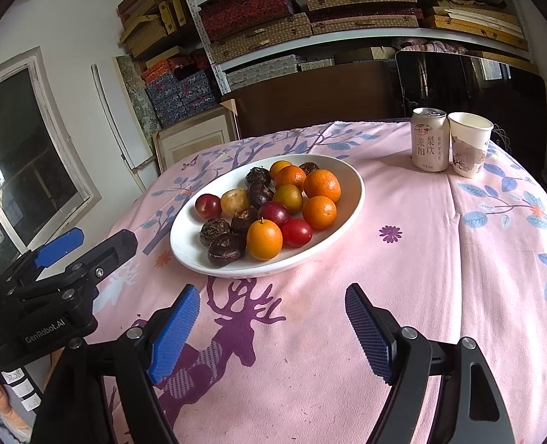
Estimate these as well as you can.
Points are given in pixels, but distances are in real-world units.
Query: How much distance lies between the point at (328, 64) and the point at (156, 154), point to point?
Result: 50 inches.
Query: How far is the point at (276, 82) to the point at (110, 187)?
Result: 45 inches.
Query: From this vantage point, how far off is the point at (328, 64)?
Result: 37 inches.
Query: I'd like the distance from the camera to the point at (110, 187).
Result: 45 inches.
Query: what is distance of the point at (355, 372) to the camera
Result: 5 inches.
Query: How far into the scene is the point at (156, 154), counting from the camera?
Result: 57 inches.
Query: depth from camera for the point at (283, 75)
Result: 40 inches.
